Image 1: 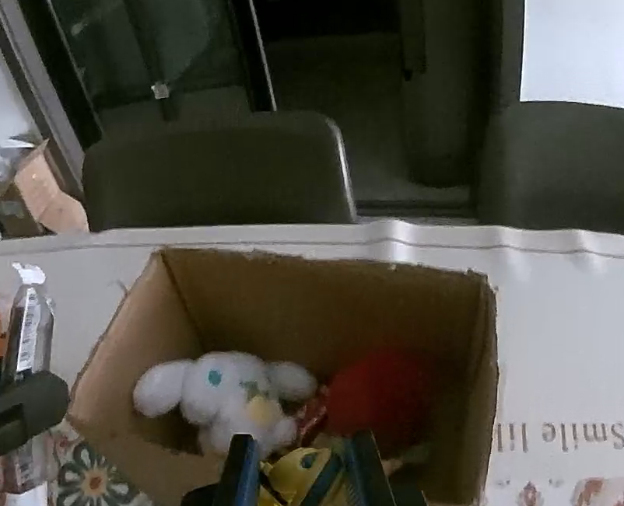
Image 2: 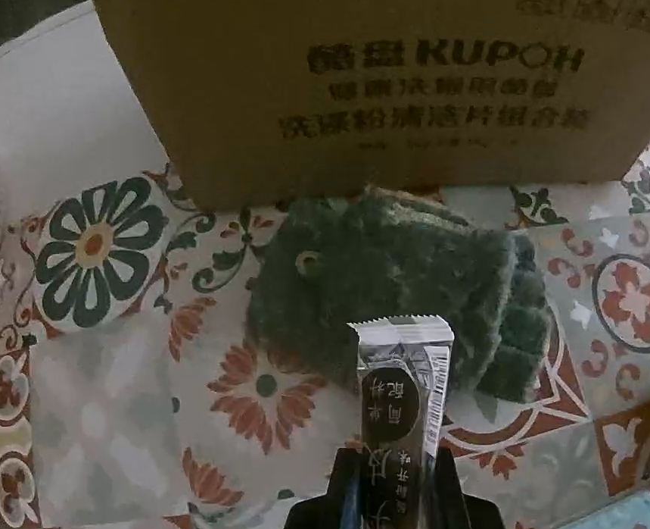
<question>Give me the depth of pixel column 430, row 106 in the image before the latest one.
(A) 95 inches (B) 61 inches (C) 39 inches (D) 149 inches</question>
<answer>(B) 61 inches</answer>
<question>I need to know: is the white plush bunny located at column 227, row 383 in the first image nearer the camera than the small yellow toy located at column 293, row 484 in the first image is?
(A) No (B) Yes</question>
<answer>(A) No</answer>
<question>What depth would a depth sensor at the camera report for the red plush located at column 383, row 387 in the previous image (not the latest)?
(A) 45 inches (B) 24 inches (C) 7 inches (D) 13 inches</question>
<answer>(D) 13 inches</answer>
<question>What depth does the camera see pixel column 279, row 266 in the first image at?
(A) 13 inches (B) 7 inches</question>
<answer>(A) 13 inches</answer>
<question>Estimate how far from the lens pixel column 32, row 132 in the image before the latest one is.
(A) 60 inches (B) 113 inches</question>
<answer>(A) 60 inches</answer>
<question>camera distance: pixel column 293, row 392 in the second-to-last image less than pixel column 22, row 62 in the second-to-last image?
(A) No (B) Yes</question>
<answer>(B) Yes</answer>
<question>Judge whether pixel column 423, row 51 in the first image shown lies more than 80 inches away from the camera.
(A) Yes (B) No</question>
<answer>(B) No</answer>
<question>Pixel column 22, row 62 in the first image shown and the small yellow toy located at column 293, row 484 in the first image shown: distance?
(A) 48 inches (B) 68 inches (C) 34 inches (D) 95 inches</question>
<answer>(B) 68 inches</answer>
